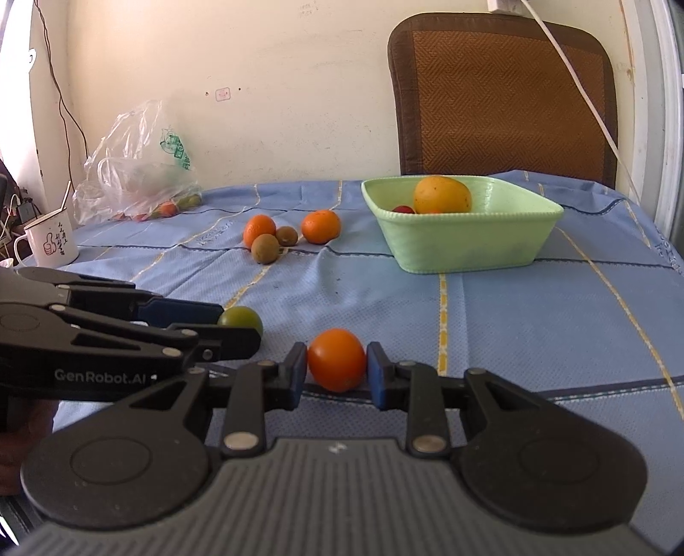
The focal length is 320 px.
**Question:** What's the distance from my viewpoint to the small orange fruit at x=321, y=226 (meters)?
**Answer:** 0.321

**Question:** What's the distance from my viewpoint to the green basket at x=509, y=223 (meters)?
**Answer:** 0.214

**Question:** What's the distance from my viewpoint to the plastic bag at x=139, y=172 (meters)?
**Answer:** 0.505

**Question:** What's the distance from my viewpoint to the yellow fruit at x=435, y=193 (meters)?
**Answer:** 0.297

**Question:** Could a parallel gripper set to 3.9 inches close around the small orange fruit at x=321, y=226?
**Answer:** Yes

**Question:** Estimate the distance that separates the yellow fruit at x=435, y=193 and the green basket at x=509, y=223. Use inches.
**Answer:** 3.9

